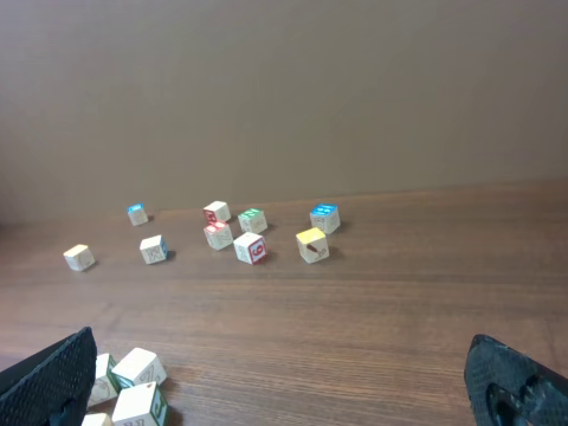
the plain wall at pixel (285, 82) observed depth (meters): 0.59
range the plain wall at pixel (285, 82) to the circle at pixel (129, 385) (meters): 0.46
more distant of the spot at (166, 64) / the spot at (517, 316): spot at (166, 64)
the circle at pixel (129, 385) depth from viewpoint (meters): 0.33
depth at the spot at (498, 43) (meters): 0.49
